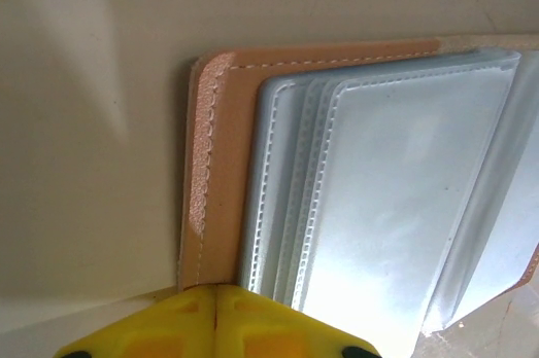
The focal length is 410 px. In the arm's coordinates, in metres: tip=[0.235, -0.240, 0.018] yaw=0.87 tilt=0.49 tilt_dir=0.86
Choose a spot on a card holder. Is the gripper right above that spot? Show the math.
Card holder: at (218, 157)
Spot straight below the gripper: (210, 298)
Gap right in the image: about -0.001 m
Gap up in the image: about 0.040 m
Image right, in the arm's axes = (cos(yaw), sin(yaw)) = (cos(0.87), sin(0.87)) = (0.645, 0.764)
Image up, in the arm's axes = (-sin(yaw), cos(yaw)) = (-0.764, 0.645)
Move = gap right * image right + gap up * image up = -0.001 * (0.645, 0.764) + 0.040 * (-0.764, 0.645) = (-0.031, 0.025) m
Goal = tip + move = (0.235, -0.240) + (-0.031, 0.025) = (0.204, -0.215) m
Distance to move = sqrt((-0.031)^2 + 0.025^2) = 0.040 m
Lined up (within 0.02 m)? 0.040 >= 0.02, so no
